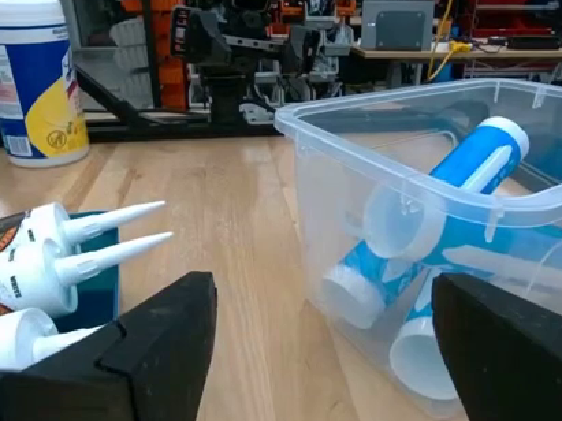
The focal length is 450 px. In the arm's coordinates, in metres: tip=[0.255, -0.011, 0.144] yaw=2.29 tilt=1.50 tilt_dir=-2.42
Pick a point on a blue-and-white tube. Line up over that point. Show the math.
Blue-and-white tube: at (375, 272)
Going straight down, the gripper lands: below the picture
Error right in the picture: about 0.043 m
Error up in the picture: about 0.133 m
Picture right, in the arm's axes = (cos(yaw), sin(yaw)) = (cos(2.29), sin(2.29)) = (-0.659, 0.752)
Picture up, in the arm's axes = (-sin(yaw), cos(yaw)) = (-0.752, -0.659)
Move = error right * picture right + error up * picture up = 0.043 * (-0.659, 0.752) + 0.133 * (-0.752, -0.659) = (-0.128, -0.055) m
Target = tip + move = (0.255, -0.011) + (-0.128, -0.055) = (0.127, -0.066) m
Distance to move = sqrt((-0.128)^2 + (-0.055)^2) = 0.139 m
Lined up to begin with (within 0.02 m)? 0.139 >= 0.02, so no
